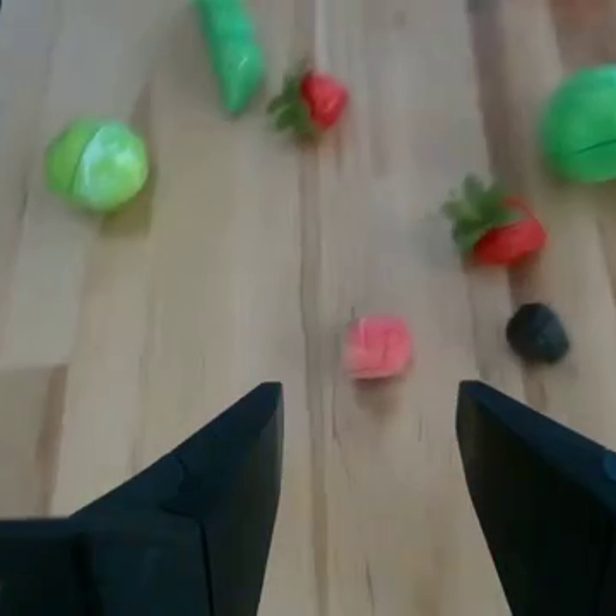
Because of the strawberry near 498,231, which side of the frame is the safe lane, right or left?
left
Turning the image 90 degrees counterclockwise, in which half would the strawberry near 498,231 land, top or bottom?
top
